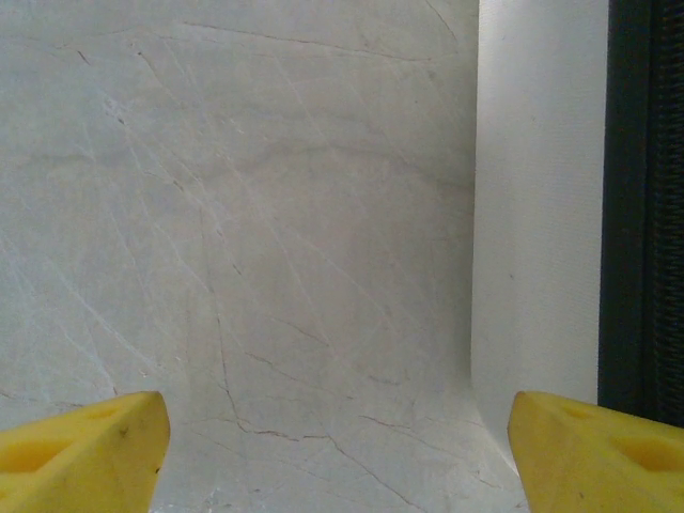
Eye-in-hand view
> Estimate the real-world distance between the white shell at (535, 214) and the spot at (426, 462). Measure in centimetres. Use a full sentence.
The white shell at (535, 214) and the spot at (426, 462) are 11.2 cm apart.
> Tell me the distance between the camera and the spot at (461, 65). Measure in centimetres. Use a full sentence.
Judging by eye, the spot at (461, 65) is 19.0 cm from the camera.
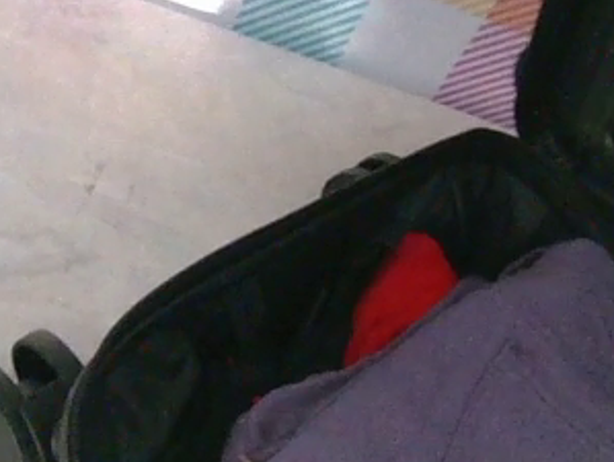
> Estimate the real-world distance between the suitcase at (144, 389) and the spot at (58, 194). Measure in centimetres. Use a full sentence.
The suitcase at (144, 389) and the spot at (58, 194) are 19.4 cm apart.
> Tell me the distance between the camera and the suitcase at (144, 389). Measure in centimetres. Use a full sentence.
Judging by eye, the suitcase at (144, 389) is 31.6 cm from the camera.
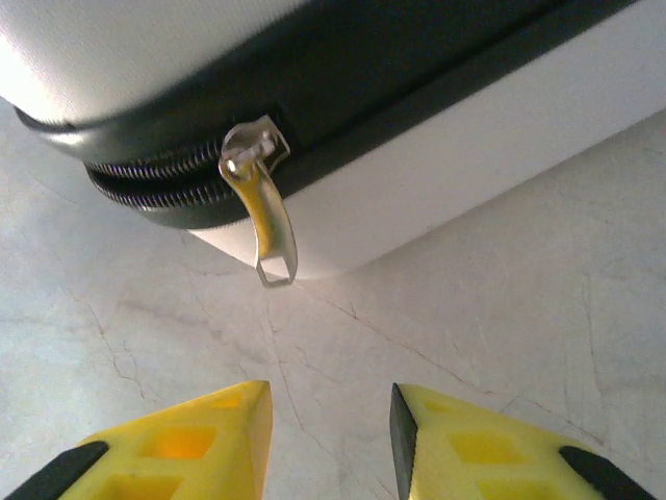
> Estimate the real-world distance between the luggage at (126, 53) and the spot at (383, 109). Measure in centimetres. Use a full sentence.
The luggage at (126, 53) and the spot at (383, 109) are 5.5 cm apart.
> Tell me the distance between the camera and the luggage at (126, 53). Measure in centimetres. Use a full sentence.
Judging by eye, the luggage at (126, 53) is 7.7 cm from the camera.
